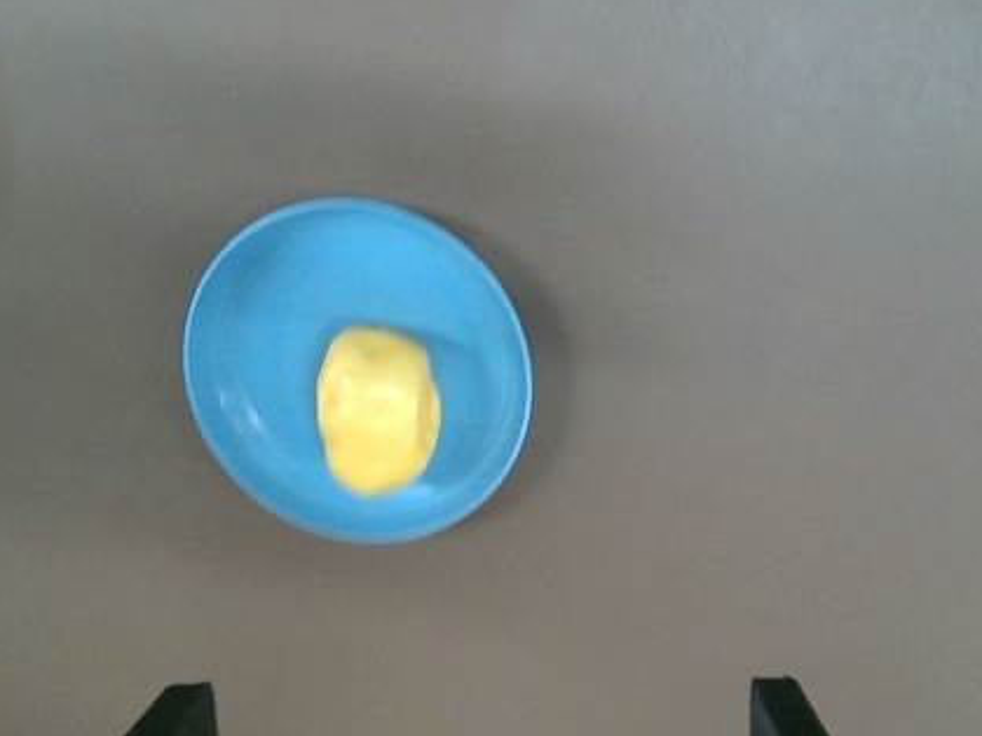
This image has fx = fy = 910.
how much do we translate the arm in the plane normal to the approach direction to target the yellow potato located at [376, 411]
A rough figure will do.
The move is 7 cm left and 0 cm up.
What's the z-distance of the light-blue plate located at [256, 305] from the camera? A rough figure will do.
Roughly 51 cm from the viewpoint.
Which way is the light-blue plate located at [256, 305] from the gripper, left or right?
Should be left.
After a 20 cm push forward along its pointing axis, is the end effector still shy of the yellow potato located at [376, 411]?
Yes
